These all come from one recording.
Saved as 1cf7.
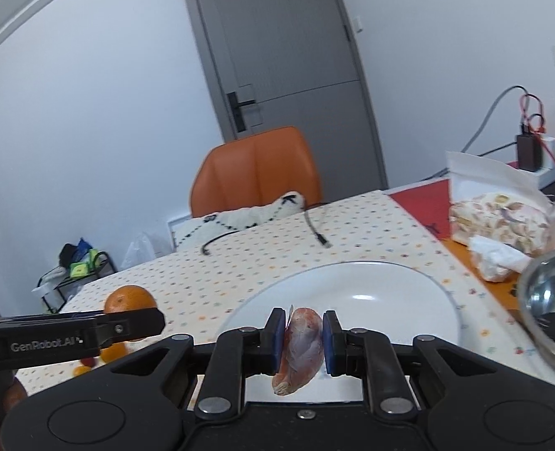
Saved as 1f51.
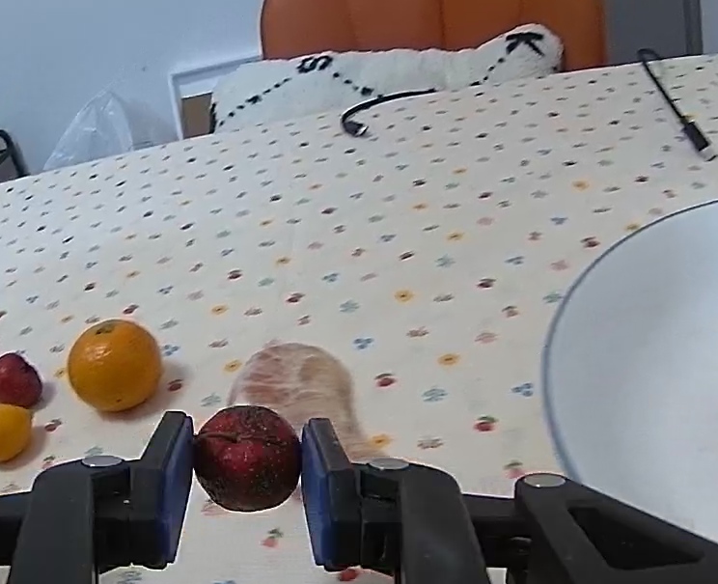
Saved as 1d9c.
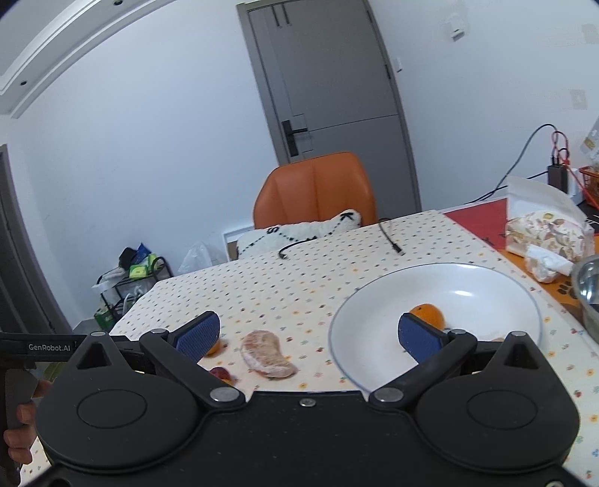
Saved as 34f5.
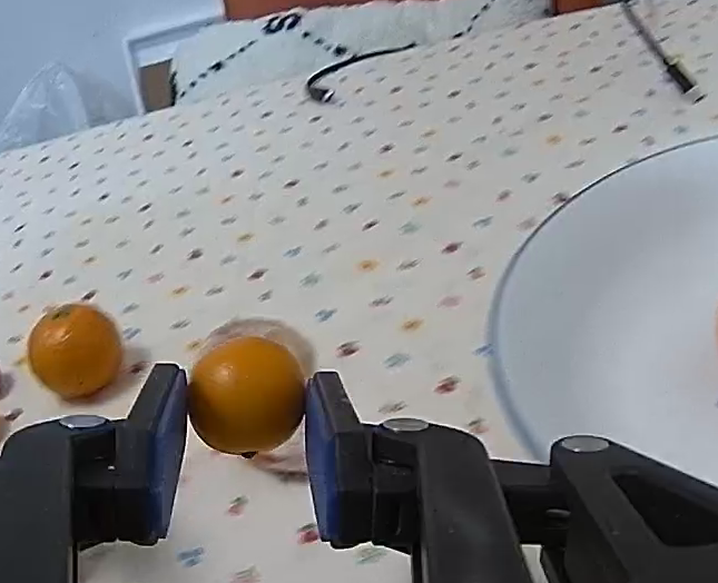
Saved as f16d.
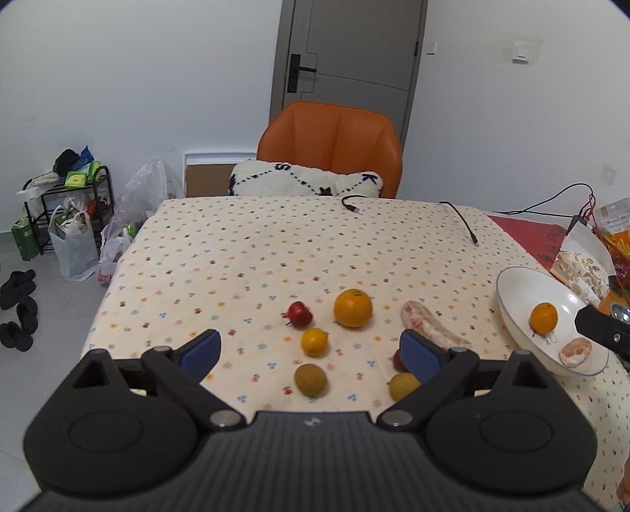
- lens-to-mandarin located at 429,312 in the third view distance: 243 millimeters
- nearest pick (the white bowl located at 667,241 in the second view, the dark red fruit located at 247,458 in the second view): the dark red fruit
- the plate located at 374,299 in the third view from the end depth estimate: 315 millimeters
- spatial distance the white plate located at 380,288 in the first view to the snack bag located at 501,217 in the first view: 162 millimeters
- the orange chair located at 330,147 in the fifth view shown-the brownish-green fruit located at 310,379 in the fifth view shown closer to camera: the brownish-green fruit
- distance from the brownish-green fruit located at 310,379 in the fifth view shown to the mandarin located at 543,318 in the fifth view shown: 300 millimeters
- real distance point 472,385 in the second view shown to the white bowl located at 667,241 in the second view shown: 92 millimeters
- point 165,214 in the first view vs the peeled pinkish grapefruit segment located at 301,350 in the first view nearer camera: the peeled pinkish grapefruit segment located at 301,350 in the first view
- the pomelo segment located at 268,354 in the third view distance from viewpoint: 290 millimeters
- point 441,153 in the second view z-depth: 453 millimeters
